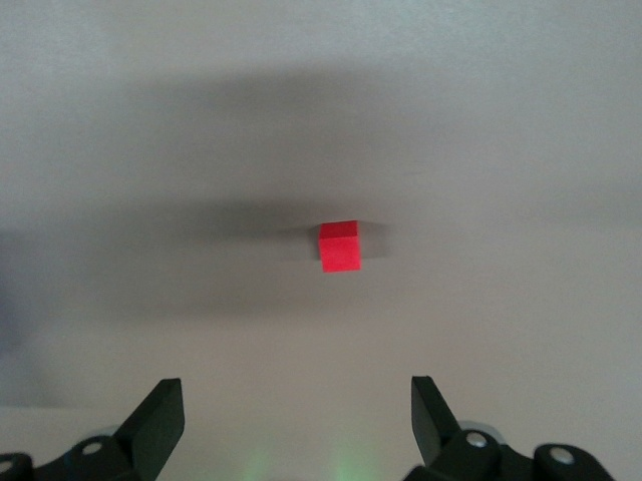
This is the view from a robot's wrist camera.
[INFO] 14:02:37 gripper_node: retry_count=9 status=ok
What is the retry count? 9 retries
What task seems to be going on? Probably picking up a block
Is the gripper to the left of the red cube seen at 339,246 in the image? Yes
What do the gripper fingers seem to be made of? They look like black plastic with metal screws.
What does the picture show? A small red block sits on a plain pale surface, with two black gripper fingers at the bottom edge of the view.
